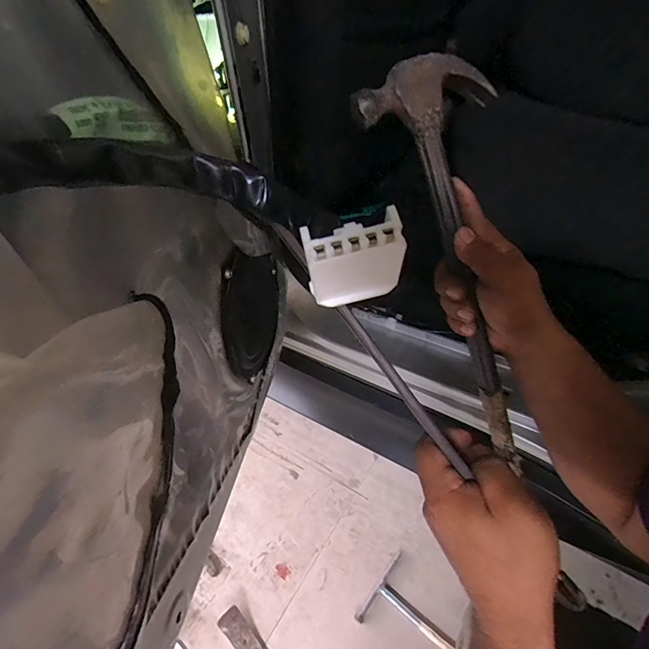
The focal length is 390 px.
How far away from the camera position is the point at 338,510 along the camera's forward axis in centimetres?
88.6

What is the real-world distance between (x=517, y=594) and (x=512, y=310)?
212 millimetres

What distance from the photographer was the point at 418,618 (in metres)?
0.724

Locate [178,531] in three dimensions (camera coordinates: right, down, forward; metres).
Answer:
(-0.115, 0.163, 0.307)

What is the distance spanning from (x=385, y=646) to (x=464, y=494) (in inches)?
24.89

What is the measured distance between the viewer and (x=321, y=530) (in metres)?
0.854

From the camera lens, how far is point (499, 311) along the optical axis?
1.141 ft

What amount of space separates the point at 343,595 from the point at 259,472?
0.326m

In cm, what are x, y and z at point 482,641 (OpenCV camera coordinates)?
(10.0, 20.2, 24.8)

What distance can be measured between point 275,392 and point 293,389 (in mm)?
40

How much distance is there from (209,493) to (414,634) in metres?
0.606

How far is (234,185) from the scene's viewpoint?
15.7 cm

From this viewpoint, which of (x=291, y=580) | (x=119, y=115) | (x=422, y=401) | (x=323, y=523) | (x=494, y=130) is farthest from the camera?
(x=323, y=523)

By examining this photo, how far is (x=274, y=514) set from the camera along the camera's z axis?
882mm

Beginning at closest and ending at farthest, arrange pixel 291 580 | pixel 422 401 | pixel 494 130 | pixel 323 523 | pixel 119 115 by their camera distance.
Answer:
pixel 119 115, pixel 494 130, pixel 422 401, pixel 291 580, pixel 323 523

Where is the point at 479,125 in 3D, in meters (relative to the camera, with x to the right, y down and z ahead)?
(0.149, -0.192, 0.376)

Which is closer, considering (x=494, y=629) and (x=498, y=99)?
(x=494, y=629)

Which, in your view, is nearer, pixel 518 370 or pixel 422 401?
pixel 518 370

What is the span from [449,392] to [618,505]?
223mm

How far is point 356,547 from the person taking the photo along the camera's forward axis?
32.53 inches

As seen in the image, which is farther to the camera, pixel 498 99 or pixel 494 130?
pixel 494 130

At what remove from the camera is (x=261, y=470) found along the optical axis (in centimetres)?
96.4

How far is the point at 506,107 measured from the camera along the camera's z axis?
1.126 feet
